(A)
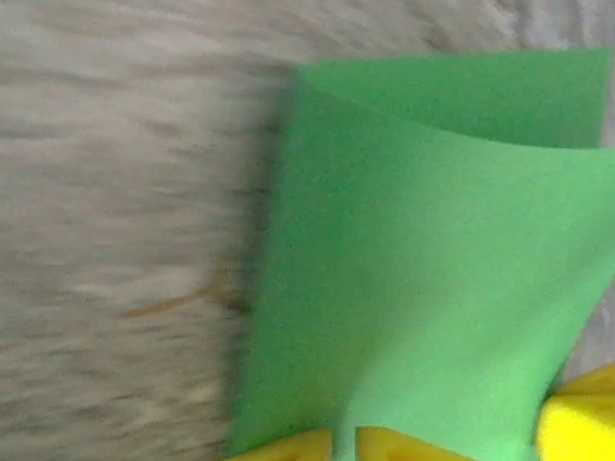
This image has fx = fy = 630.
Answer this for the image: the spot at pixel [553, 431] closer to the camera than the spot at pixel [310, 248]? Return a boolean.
False
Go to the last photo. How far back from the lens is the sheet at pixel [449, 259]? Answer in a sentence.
The distance from the camera to the sheet at pixel [449, 259] is 9.5 centimeters.
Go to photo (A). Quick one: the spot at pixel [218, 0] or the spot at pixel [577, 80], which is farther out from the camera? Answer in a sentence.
Measured from the camera, the farther of the spot at pixel [577, 80] and the spot at pixel [218, 0] is the spot at pixel [577, 80].
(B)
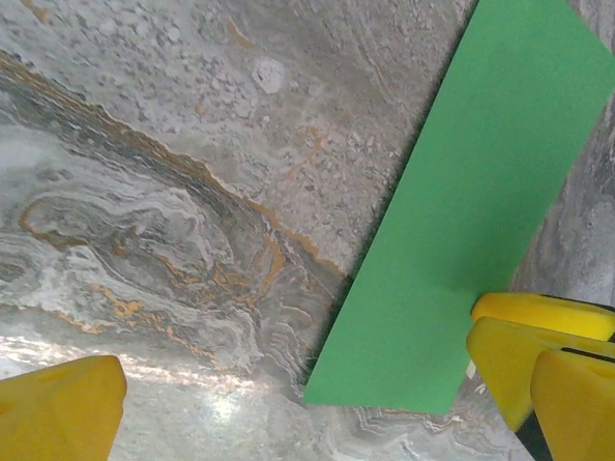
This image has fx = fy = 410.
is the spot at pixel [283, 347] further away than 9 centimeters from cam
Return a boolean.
True
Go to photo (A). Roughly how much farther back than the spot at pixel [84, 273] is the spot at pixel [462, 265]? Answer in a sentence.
Along the optical axis, the spot at pixel [462, 265] is offset behind the spot at pixel [84, 273] by 3.6 centimeters.
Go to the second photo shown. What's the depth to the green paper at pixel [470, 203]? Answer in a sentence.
The green paper at pixel [470, 203] has a depth from the camera of 18.0 centimeters.
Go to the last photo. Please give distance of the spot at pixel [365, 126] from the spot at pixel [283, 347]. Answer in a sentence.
The spot at pixel [283, 347] lies at a distance from the spot at pixel [365, 126] of about 9.0 centimeters.
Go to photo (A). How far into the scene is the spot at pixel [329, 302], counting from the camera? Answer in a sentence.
The depth of the spot at pixel [329, 302] is 8.4 centimeters.
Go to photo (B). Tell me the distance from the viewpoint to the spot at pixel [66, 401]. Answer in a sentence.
The image puts the spot at pixel [66, 401] at a depth of 7.6 centimeters.
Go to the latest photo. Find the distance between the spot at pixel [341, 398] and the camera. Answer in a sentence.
Relative to the camera, the spot at pixel [341, 398] sits at a depth of 18.1 centimeters.
